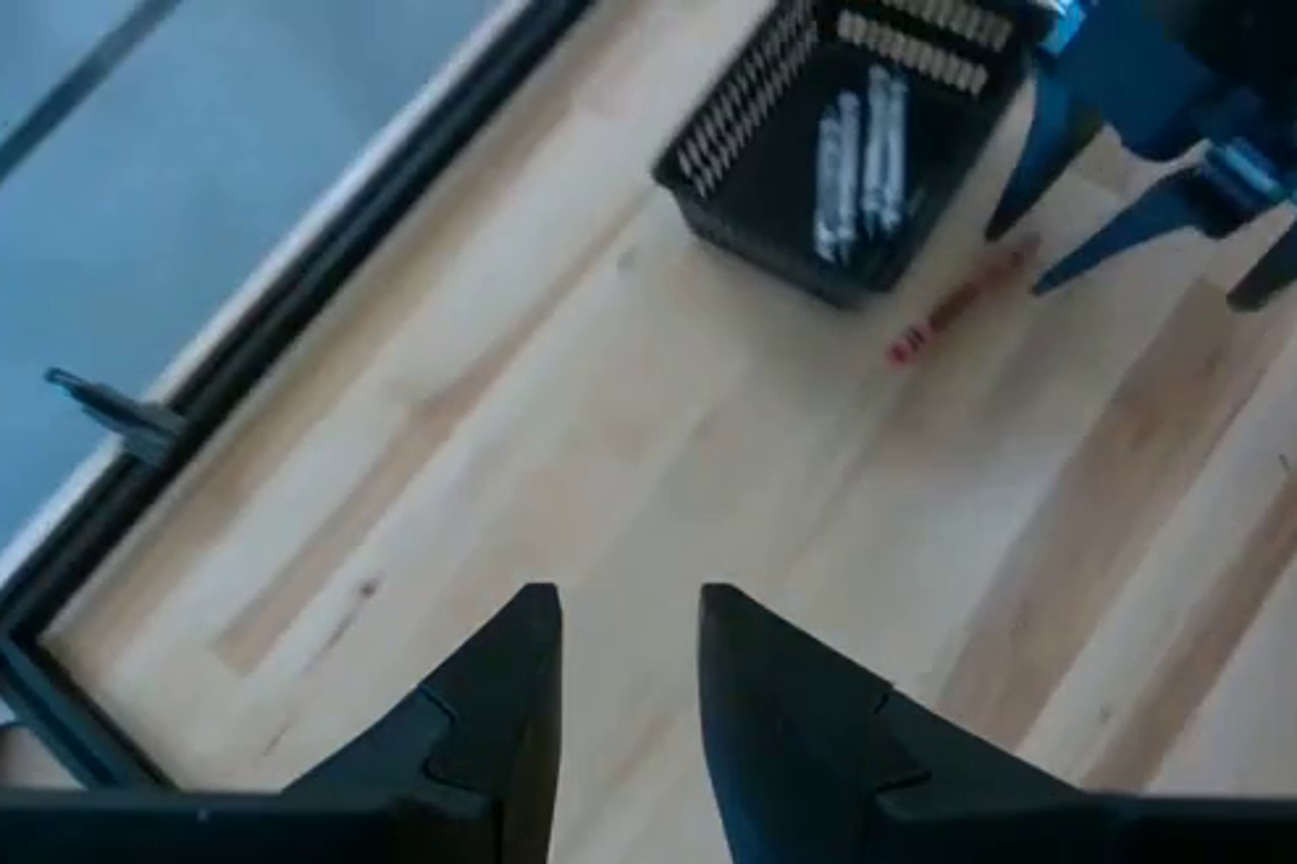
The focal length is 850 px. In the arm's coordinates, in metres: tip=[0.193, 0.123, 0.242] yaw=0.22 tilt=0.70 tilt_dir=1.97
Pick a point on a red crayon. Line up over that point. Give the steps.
Red crayon: pixel (1001, 271)
Going straight down, the gripper lands at: (679, 730)
Gap right in the picture ≈ 0.155 m
Gap up in the picture ≈ 0.198 m
Picture right, in the arm's axes = (cos(yaw), sin(yaw)) = (cos(0.22), sin(0.22)) = (0.976, 0.218)
Picture up, in the arm's axes = (-sin(yaw), cos(yaw)) = (-0.218, 0.976)
Move = gap right × picture right + gap up × picture up = 0.155 × (0.976, 0.218) + 0.198 × (-0.218, 0.976) = (0.108, 0.227) m
New position = tip + move = (0.193, 0.123) + (0.108, 0.227) = (0.301, 0.350) m
Length of the move = √(0.108² + 0.227²) = 0.251 m
Lined up to begin with (within 0.02 m)? 0.251 ≥ 0.02, so no
